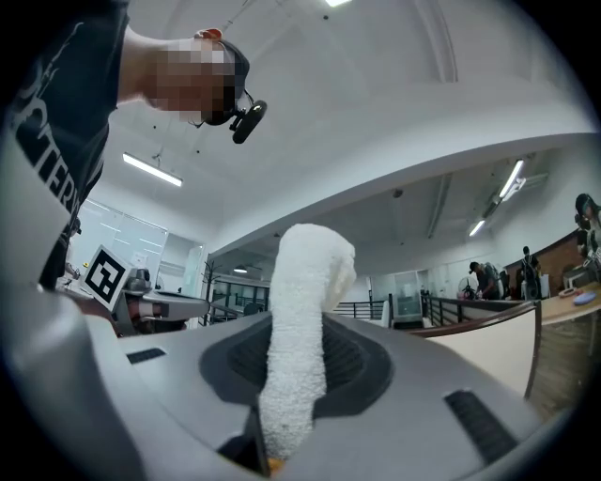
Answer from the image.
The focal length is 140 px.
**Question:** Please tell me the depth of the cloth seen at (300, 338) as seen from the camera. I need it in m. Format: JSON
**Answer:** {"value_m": 0.079}

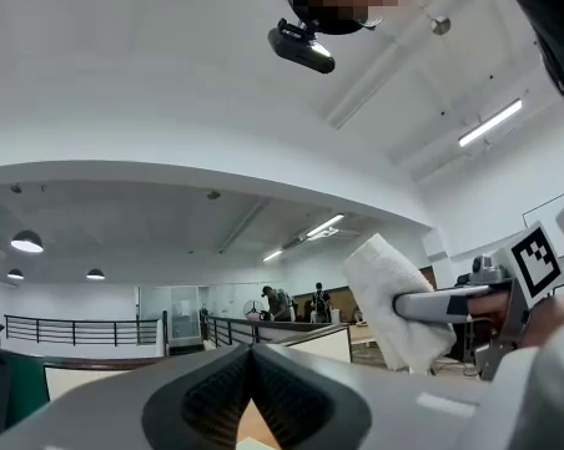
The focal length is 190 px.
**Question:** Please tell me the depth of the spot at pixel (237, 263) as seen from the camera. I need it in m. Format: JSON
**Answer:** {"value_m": 5.968}

